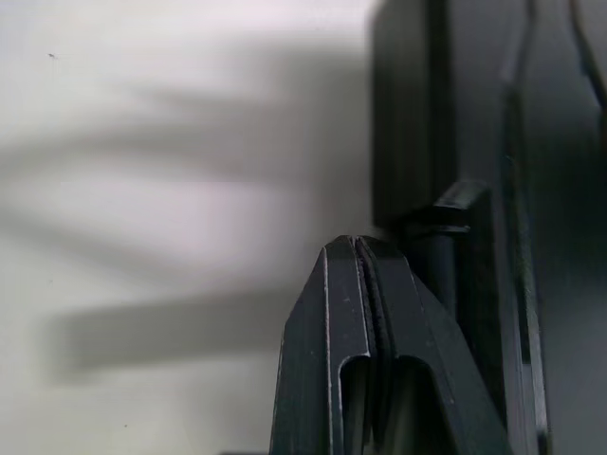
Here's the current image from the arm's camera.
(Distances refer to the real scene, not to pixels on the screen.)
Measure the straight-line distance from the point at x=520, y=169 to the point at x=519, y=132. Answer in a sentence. Measured point to point, the point at x=520, y=169 and the point at x=519, y=132 are 0.010 metres apart.
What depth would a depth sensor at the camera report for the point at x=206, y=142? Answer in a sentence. The distance between the lens and the point at x=206, y=142 is 0.102 metres.
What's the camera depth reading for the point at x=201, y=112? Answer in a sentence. The distance between the lens and the point at x=201, y=112 is 0.103 metres.
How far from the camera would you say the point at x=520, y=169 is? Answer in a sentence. Along the camera's viewing axis, the point at x=520, y=169 is 0.088 metres out.
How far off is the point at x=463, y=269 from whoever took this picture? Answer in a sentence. The estimated depth of the point at x=463, y=269 from the camera is 0.077 metres.
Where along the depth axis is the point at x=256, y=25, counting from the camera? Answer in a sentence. The distance from the camera to the point at x=256, y=25 is 0.112 metres.
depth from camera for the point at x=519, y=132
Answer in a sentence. Along the camera's viewing axis, the point at x=519, y=132 is 0.091 metres out.
